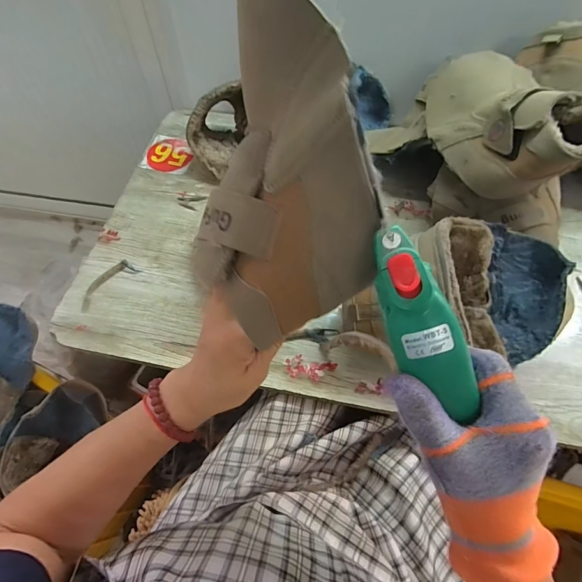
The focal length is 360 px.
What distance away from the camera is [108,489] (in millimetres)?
281

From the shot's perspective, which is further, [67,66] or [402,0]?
[67,66]

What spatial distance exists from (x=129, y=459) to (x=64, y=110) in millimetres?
2111

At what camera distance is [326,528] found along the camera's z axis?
1.269ft

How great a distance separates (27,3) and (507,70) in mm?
1840

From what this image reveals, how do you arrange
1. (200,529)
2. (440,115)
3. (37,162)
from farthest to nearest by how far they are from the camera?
(37,162), (440,115), (200,529)

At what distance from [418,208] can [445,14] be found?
1.240ft

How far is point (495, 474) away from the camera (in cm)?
20.4

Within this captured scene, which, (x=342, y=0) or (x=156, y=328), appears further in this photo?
(x=342, y=0)

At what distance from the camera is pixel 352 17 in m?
0.733

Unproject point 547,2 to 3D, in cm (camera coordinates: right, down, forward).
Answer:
(43.1, -48.8, 64.6)

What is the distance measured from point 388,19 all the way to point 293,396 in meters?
0.750

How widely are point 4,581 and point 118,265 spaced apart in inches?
17.70

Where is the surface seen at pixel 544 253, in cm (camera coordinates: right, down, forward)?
(33.9, -5.0, 50.5)

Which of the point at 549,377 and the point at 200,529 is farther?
the point at 549,377

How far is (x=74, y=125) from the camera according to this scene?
1.853 m

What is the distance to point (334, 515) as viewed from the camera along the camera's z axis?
0.395m

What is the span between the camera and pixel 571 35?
1.821 feet

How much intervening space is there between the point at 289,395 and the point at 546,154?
1.456 ft

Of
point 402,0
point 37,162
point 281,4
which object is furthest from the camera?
point 37,162

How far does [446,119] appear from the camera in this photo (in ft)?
1.907

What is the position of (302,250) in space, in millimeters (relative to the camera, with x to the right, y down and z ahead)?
(6, -25, 224)

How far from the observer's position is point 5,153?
1.607m
